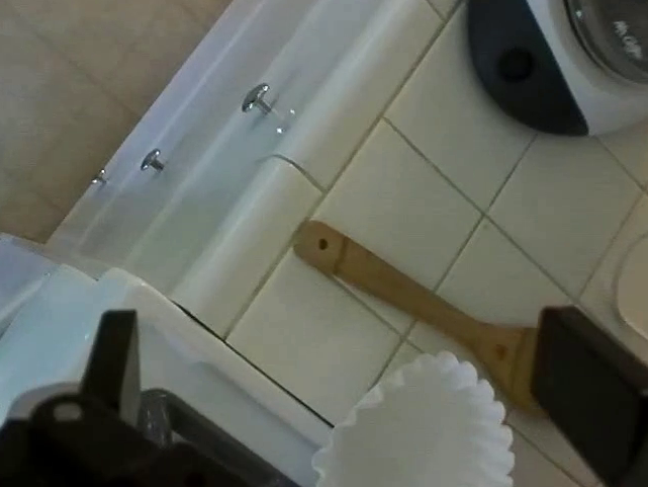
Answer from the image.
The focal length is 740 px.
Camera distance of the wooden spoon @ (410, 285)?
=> 524 millimetres.
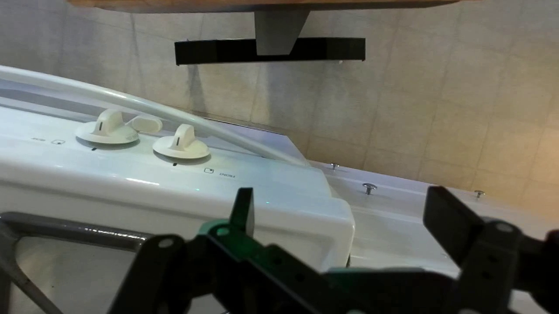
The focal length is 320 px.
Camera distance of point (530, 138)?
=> 1179 millimetres.
